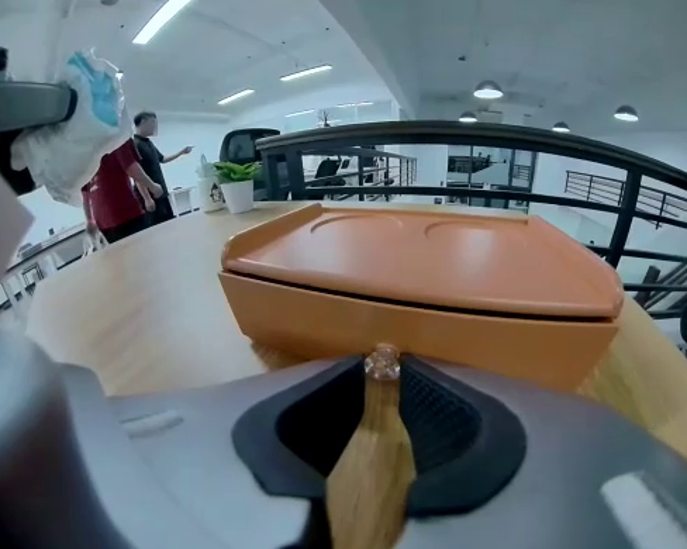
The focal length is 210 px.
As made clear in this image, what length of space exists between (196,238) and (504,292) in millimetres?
593

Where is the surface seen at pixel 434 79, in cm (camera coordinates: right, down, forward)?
(207.8, -483.1, 366.3)

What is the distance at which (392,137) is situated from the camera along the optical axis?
63.8 cm

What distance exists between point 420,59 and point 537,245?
553.1cm

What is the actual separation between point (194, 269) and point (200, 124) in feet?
24.118

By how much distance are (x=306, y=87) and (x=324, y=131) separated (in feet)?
17.951

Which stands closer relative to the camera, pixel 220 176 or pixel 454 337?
pixel 454 337

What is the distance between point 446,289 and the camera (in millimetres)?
100

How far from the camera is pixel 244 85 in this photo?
4.401 meters

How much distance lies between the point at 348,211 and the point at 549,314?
0.620ft

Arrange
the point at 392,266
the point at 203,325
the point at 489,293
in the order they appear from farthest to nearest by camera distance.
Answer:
the point at 203,325 > the point at 392,266 > the point at 489,293

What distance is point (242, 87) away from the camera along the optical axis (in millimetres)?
4493

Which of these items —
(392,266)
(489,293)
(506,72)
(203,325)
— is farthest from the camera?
(506,72)

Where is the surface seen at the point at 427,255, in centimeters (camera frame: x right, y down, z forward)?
(5.2, -1.1, 12.4)

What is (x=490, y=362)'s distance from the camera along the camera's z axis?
0.318ft

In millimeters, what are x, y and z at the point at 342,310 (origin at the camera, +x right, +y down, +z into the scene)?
(-1, 20, 117)

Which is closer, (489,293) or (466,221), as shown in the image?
(489,293)

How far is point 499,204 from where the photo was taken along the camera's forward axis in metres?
6.311

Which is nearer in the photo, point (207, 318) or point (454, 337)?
point (454, 337)

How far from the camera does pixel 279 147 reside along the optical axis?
2.703 feet

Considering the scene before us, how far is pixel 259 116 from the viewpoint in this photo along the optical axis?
5.045 m

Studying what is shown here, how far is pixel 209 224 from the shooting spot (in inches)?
23.41

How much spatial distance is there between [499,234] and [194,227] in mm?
735
